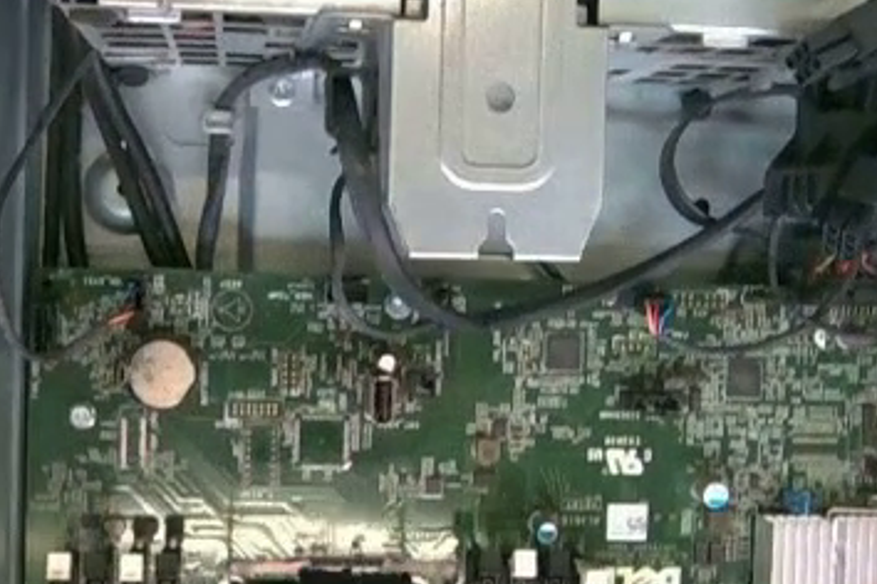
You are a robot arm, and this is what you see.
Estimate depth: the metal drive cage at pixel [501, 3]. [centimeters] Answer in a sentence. Measured from the camera, the metal drive cage at pixel [501, 3] is 21.9 cm away.
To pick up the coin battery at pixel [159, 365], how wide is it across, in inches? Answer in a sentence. Measured across, the coin battery at pixel [159, 365] comes to 0.8 in.
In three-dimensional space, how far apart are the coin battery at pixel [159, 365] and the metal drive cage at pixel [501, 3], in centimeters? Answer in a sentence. The vector from the coin battery at pixel [159, 365] to the metal drive cage at pixel [501, 3] has a length of 14.6 cm.
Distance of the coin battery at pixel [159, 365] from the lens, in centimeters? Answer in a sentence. The depth of the coin battery at pixel [159, 365] is 29.3 cm.
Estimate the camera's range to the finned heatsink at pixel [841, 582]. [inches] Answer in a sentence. The z-distance from the camera to the finned heatsink at pixel [841, 582] is 12.0 in.
